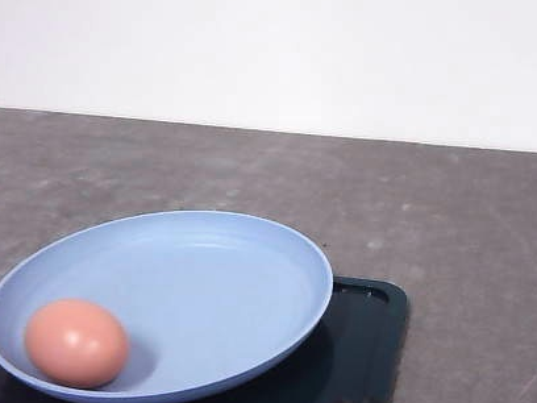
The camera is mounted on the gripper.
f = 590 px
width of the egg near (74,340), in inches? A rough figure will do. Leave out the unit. 2
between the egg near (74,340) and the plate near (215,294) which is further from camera plate
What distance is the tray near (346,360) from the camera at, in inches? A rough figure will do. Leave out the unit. 14
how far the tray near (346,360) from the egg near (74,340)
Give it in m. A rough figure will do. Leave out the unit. 0.14
